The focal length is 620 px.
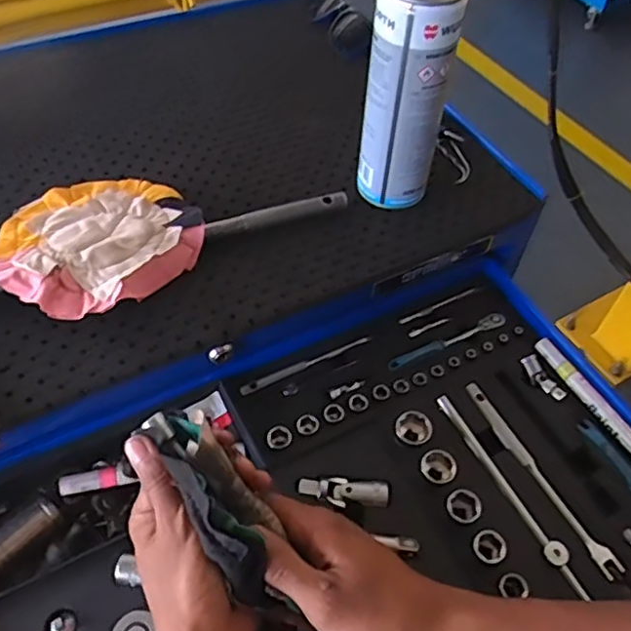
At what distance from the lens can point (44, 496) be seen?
49.0 cm

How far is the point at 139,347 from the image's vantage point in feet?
1.55

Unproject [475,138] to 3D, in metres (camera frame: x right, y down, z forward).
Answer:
(0.159, -0.175, 0.611)

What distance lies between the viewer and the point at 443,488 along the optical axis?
48.9 cm

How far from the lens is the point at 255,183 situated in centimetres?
57.8

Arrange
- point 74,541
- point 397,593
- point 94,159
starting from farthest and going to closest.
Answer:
1. point 94,159
2. point 74,541
3. point 397,593

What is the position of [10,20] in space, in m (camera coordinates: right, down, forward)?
(-0.405, -0.391, 0.829)

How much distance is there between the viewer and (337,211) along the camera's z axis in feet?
1.80

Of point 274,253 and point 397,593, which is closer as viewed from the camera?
point 397,593

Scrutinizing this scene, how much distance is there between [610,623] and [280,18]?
0.68 m

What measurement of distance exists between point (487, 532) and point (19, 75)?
0.64m

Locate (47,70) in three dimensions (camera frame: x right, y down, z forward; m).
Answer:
(-0.286, -0.261, 0.666)

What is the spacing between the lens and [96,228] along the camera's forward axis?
509 millimetres

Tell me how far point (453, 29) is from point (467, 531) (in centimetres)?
36.2

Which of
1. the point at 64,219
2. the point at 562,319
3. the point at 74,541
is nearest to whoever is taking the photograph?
the point at 74,541

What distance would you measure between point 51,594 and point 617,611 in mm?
371

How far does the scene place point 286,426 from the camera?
20.26 inches

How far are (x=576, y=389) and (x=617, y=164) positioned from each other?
5.712 ft

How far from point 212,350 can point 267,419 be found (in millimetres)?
77

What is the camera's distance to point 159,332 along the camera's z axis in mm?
483

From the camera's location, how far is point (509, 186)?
581 mm

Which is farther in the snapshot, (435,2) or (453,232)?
(453,232)

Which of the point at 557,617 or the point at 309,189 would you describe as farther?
the point at 309,189
